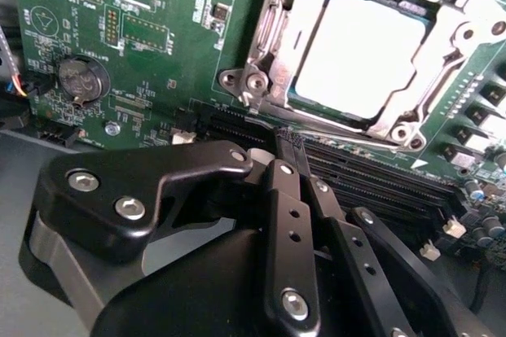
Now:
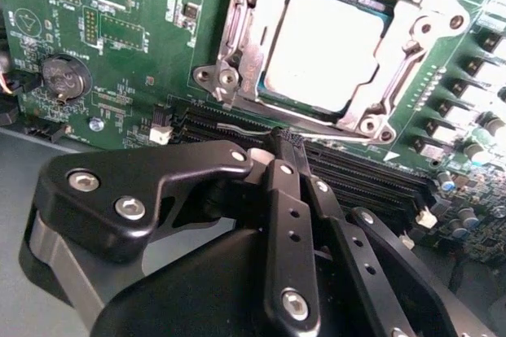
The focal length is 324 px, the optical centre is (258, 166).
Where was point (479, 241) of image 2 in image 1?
[501, 249]
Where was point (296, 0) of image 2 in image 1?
[335, 3]
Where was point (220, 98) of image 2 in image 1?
[247, 103]
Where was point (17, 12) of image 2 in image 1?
[33, 10]
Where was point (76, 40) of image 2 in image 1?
[95, 40]
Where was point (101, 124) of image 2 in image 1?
[117, 128]
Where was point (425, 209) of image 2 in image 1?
[453, 218]
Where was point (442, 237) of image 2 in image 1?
[464, 245]
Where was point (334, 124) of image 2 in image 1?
[364, 131]
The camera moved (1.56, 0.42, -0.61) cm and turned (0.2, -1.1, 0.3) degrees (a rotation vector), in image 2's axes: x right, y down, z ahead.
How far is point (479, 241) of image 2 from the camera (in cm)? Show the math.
In image 1: (501, 249)
Lens distortion: small
With the camera's turn undone = (501, 249) rotated by (-0.2, 1.1, -0.3) degrees = (512, 250)
Shift in x = 512 - 479 = 33 px
Pixels from centre = 512 - 258 = 254 px
Depth = (focal length * move right - pixels from centre * move ahead) / shift = (324 * 1.56 - 254 * (-0.61)) / 33 = (505.44 - (-154.94)) / 33 = 660.38 / 33 = 20.0 cm
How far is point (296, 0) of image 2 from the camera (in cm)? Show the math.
In image 1: (335, 3)
Lens distortion: small
With the camera's turn undone = (335, 3) rotated by (-0.2, 1.1, -0.3) degrees = (341, 3)
Shift in x = 341 - 296 = 45 px
Pixels from centre = 341 - 258 = 83 px
Depth = (focal length * move right - pixels from centre * move ahead) / shift = (324 * 1.56 - 83 * (-0.61)) / 45 = (505.44 - (-50.63)) / 45 = 556.07 / 45 = 12.4 cm
